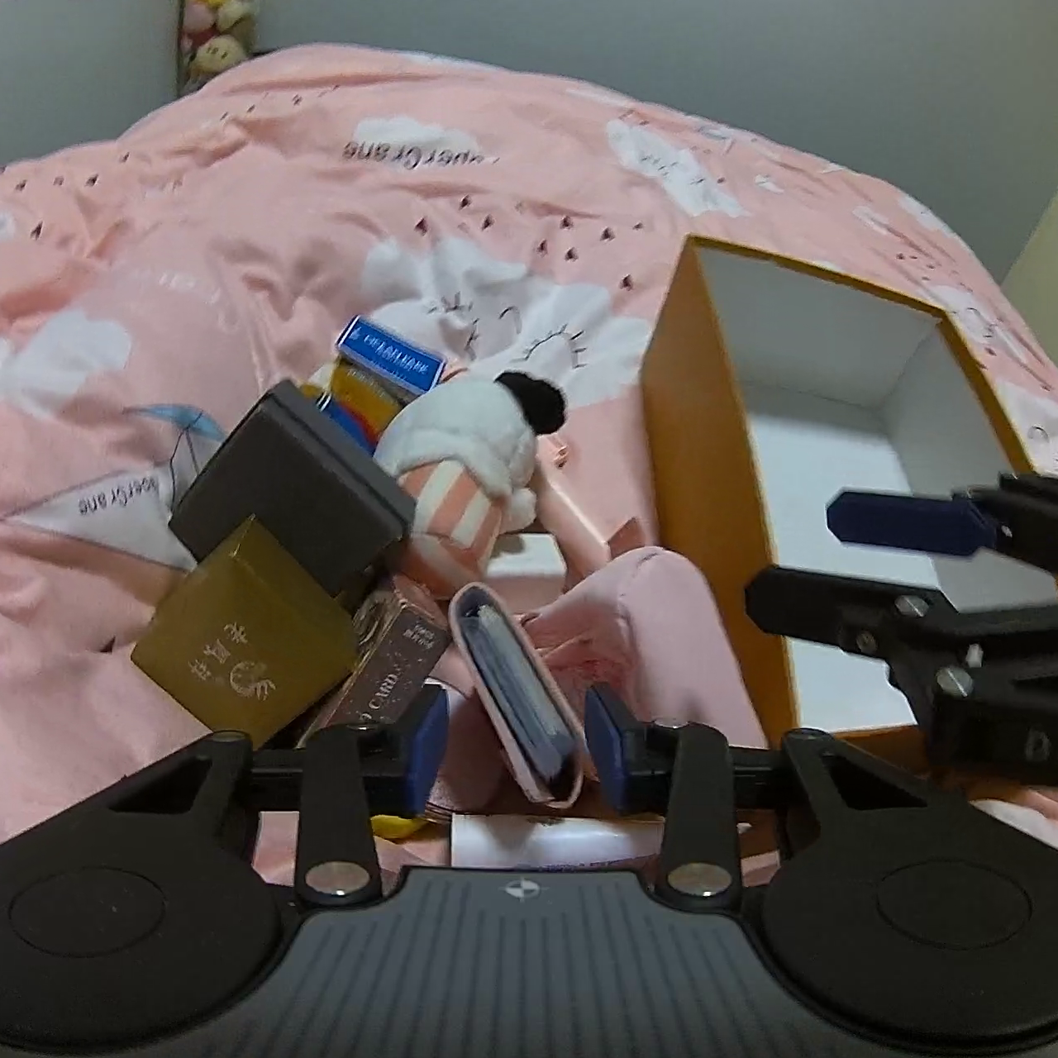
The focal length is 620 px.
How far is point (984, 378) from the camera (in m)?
0.31
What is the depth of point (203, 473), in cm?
20.8
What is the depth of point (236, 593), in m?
0.18
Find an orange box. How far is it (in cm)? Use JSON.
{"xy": [790, 382], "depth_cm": 41.7}
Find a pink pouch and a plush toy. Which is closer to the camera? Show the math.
Pink pouch: at (560, 796), depth ≈ 19.2 cm
Plush toy: at (459, 445), depth ≈ 26.5 cm
Comparison: 19.2 < 26.5
Closer: pink pouch
